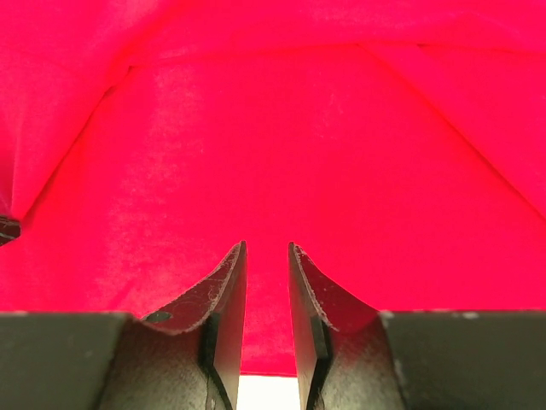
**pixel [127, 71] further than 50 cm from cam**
nope

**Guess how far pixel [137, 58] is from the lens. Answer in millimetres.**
252 mm

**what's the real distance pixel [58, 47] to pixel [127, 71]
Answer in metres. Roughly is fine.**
0.06 m

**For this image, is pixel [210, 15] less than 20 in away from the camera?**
yep

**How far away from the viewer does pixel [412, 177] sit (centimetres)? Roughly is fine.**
23 cm

